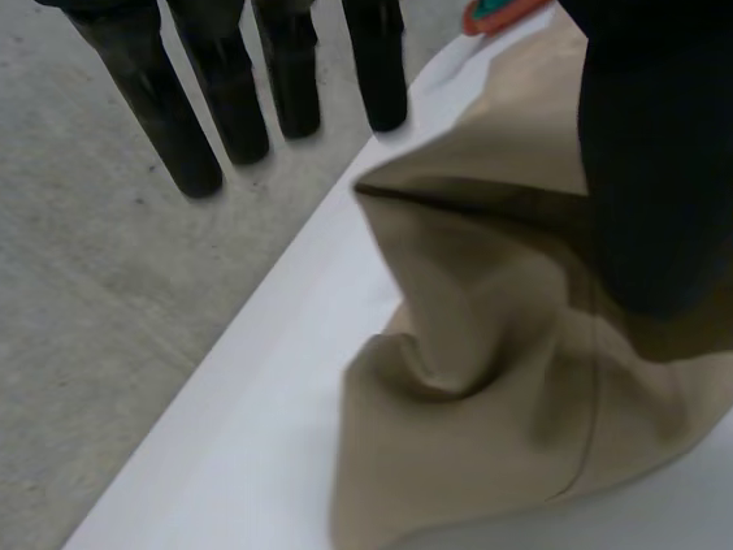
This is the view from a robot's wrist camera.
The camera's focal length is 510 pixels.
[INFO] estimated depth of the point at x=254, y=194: 24.1 in
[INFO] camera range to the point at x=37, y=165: 18.8 in
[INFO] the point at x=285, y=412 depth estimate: 11.7 in
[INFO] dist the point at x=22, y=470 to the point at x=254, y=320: 8.8 in
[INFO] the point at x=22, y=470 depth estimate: 16.9 in
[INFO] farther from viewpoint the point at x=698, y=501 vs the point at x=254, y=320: the point at x=254, y=320
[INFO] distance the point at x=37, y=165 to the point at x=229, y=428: 12.8 in
